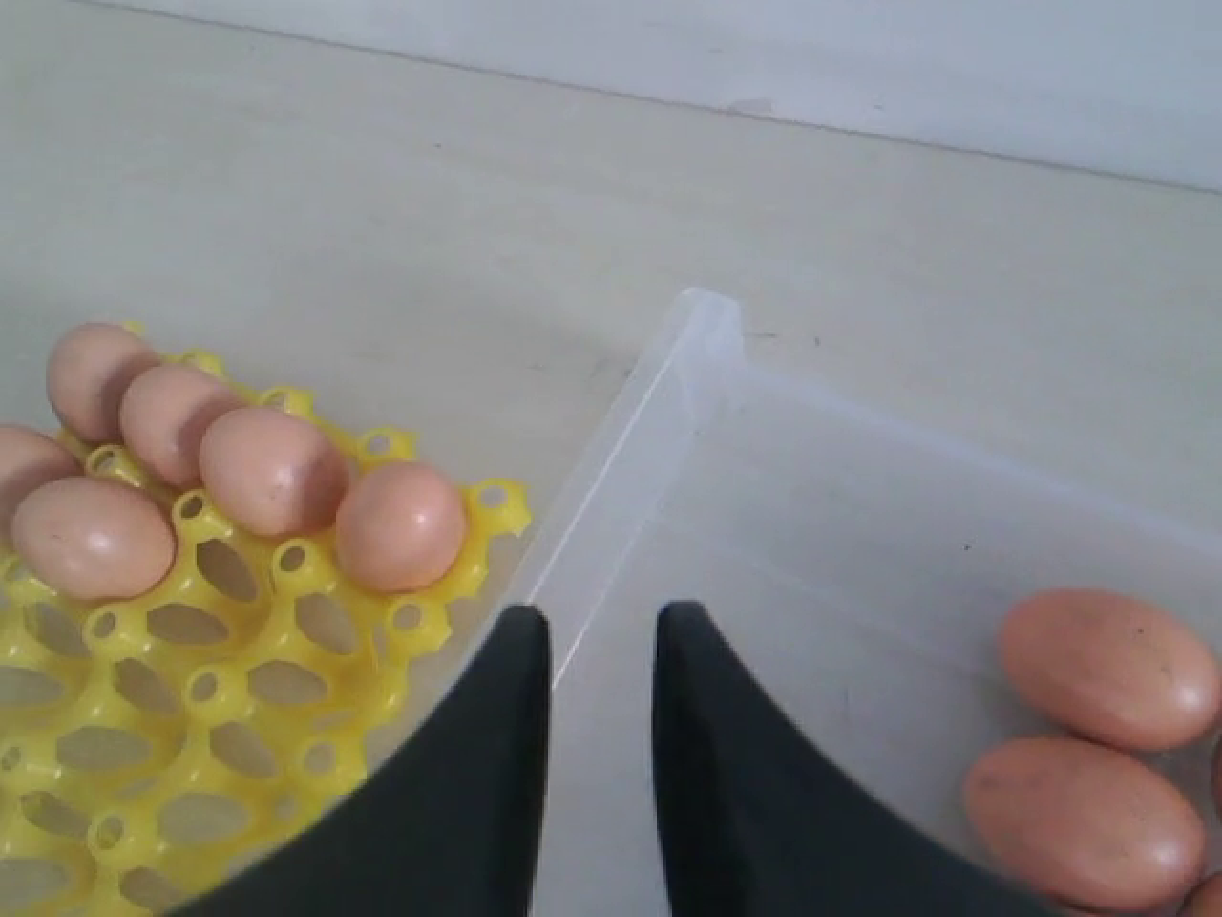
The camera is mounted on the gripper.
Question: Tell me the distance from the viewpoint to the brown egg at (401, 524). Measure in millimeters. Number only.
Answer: 309

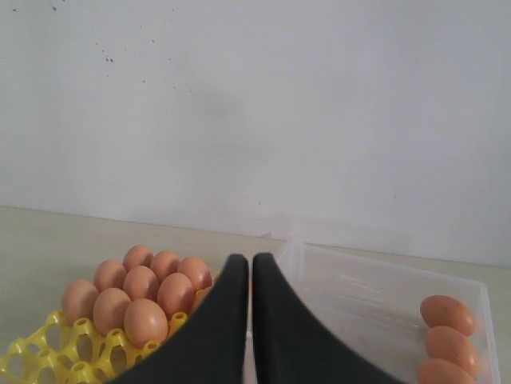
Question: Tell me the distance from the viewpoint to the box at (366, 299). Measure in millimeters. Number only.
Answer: 550

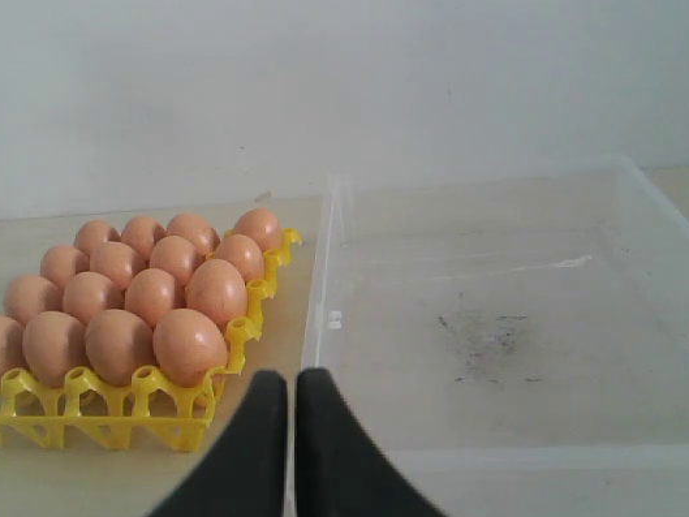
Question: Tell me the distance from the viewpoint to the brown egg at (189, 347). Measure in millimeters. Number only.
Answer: 398

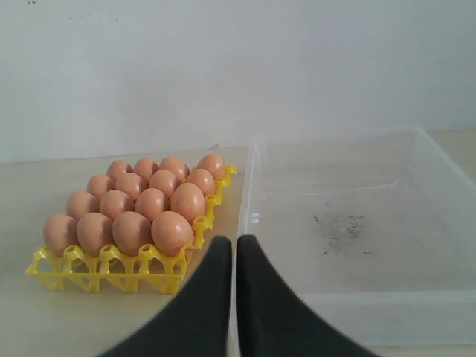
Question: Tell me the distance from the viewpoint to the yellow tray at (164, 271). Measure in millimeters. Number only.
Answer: 417

